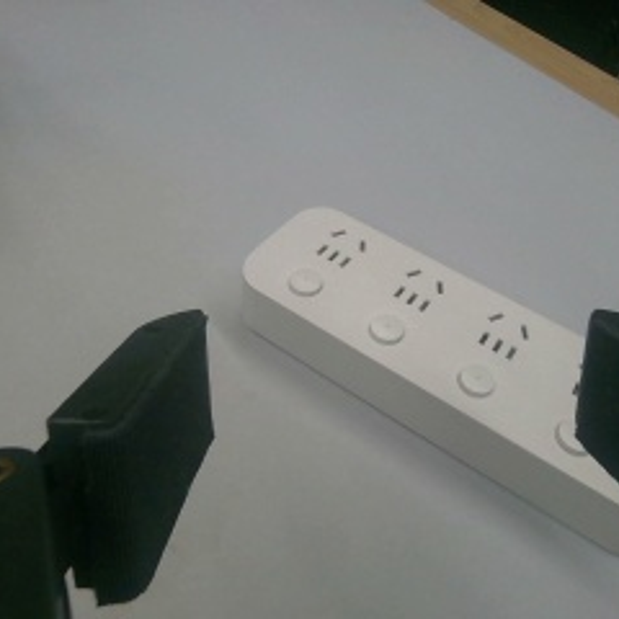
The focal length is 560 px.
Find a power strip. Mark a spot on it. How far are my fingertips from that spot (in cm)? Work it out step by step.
Where the fingertips would meet: at (376, 341), depth ≈ 11.2 cm
Power strip: at (434, 346), depth ≈ 23.5 cm
Forward = object depth − fingertip depth = 23.5 − 11.2 = 12.3 cm
Right of the fingertips ≈ 3.4 cm
Down from the fingertips ≈ 0.9 cm
Straight-line distance = √(forward² + right² + down²) = √(12.3² + 3.4² + 0.9²) = 12.8 cm
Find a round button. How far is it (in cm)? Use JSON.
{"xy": [475, 377], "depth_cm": 22.4}
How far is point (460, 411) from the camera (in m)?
0.217
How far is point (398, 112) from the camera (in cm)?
41.6
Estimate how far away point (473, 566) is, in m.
0.210
